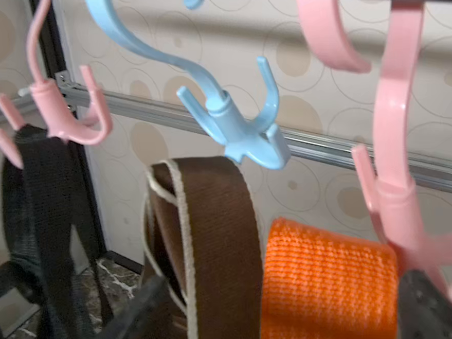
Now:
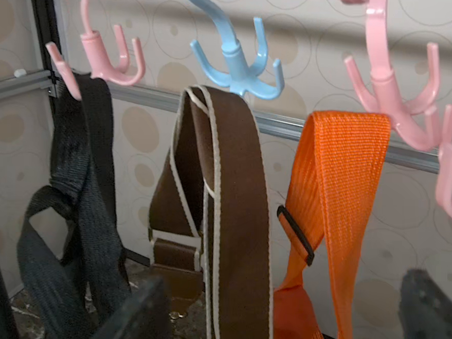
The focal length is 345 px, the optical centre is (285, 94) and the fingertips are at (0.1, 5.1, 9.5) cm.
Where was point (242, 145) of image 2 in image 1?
[229, 236]
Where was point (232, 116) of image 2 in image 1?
[215, 198]
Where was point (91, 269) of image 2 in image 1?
out of view
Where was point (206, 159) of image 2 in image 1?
[177, 260]
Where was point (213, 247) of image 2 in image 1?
out of view
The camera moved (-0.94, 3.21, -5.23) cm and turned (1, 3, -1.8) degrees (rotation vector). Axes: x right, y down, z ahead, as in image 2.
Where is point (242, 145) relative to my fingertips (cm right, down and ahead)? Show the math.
Match in image 1: (229, 236)
Lens distortion: small
With the camera's turn undone = (229, 236) rotated by (-1, -3, 1.8) degrees = (205, 242)
Shift in y = 242 - 145 = 97 px
Pixels from centre = 242 - 94 = 148 px
Depth = (focal length * move down - pixels from centre * move ahead) / shift = (345 * 3.21 - 148 * (-5.23)) / 97 = (1107.45 - (-774.04)) / 97 = 1881.49 / 97 = 19.4 cm
Right of the camera ~ -2.4 cm
Down from the camera ~ 2.7 cm
Offset = (right, down, depth) - fingertips = (-2.4, 2.7, 19.4) - (0.1, 5.1, 9.5) = (-2.5, -2.4, 9.9) cm
Between the fingers? no
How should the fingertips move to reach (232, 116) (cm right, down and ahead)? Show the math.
Match in image 1: (215, 198)
Lens distortion: small
With the camera's turn undone = (215, 198) rotated by (-1, -3, 1.8) degrees = (192, 203)
Shift in y = 203 - 116 = 87 px
Pixels from centre = 203 - 94 = 109 px
Depth = (focal length * move down - pixels from centre * move ahead) / shift = (345 * 3.21 - 109 * (-5.23)) / 87 = (1107.45 - (-570.07)) / 87 = 1677.52 / 87 = 19.3 cm
Right of the camera = (x - centre x) * depth / focal length = (232 - 285) * 19.3 / 345 = -3.0 cm
Down from the camera = (y - centre y) * depth / focal length = (116 - 94) * 19.3 / 345 = 1.2 cm
Offset = (right, down, depth) - fingertips = (-3.0, 1.2, 19.3) - (0.1, 5.1, 9.5) = (-3.1, -3.9, 9.8) cm
Between the fingers? no
